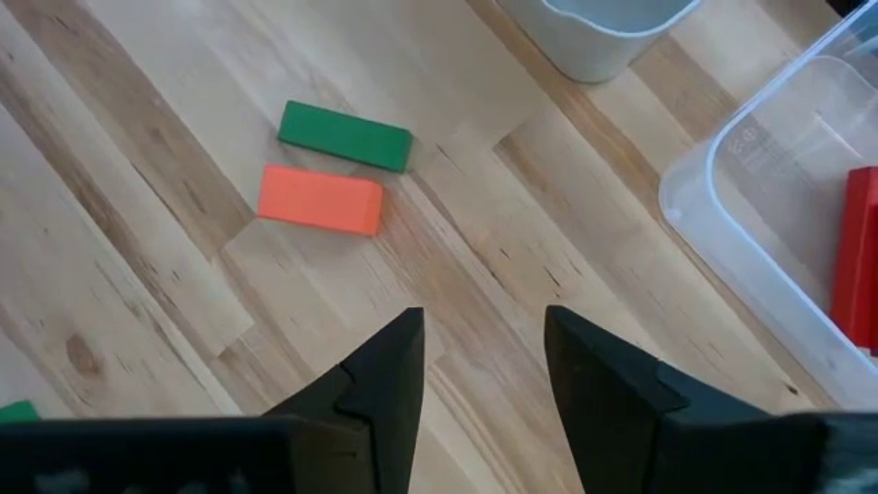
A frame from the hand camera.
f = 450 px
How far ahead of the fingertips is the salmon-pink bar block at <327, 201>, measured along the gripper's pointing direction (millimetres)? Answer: 138 mm
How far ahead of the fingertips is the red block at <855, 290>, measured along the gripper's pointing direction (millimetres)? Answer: 105 mm
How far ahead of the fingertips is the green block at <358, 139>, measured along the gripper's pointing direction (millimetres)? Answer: 163 mm
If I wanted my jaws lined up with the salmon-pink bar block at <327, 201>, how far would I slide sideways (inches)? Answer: left by 2.9 in
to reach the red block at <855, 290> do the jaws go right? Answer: yep
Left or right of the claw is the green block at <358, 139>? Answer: left
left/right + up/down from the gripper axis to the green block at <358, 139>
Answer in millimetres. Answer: left by 60 mm, up by 25 mm
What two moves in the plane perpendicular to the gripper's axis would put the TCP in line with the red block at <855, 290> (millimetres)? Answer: right by 196 mm, down by 42 mm
